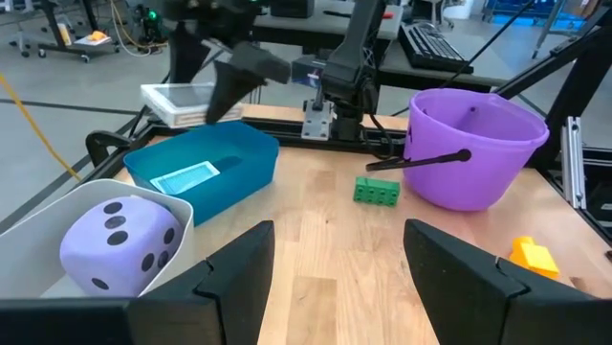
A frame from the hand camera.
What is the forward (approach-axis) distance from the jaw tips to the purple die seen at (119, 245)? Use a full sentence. The approach-axis offset between the TCP and the purple die seen at (119, 245) is 13.5 cm.
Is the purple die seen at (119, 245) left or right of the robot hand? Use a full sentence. Relative to the gripper, the purple die seen at (119, 245) is on the left.
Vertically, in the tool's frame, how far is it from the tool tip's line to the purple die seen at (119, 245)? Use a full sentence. The up/down move of the end effector in its own frame that lines it up with the purple die seen at (119, 245) is 9.5 cm down.
